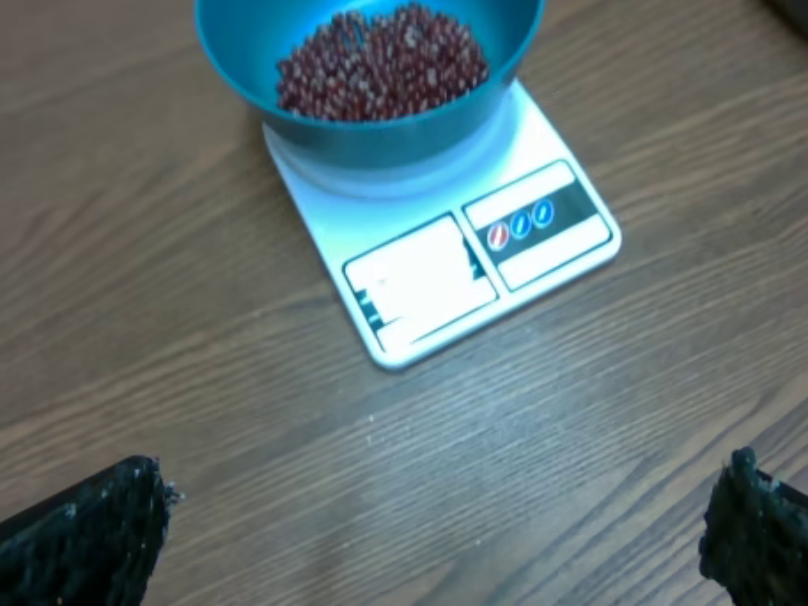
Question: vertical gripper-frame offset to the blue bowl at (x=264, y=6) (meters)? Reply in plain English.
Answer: 0.073 m up relative to the gripper axis.

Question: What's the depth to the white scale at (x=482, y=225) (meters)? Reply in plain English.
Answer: About 0.317 m.

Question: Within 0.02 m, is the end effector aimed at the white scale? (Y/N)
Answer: N

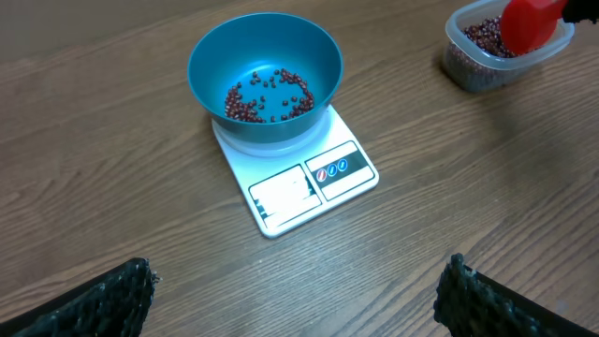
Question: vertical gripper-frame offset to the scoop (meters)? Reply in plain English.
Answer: 0.077 m up relative to the gripper axis.

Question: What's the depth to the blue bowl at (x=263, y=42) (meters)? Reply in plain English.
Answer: About 0.389 m.

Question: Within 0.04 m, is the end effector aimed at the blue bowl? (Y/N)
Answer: N

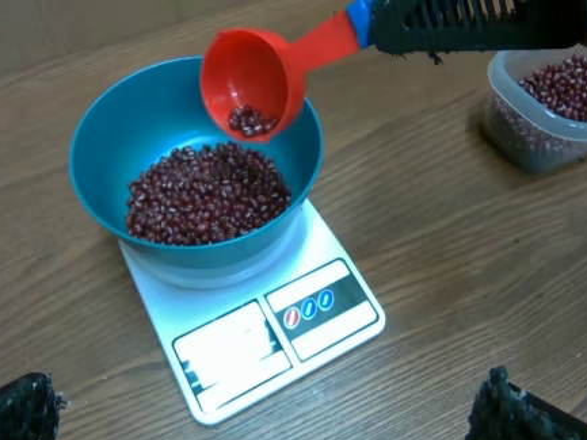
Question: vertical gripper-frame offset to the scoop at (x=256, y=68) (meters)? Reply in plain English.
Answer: 0.052 m up relative to the gripper axis.

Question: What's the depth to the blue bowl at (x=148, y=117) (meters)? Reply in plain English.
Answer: About 0.347 m.

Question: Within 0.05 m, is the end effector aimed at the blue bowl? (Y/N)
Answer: N

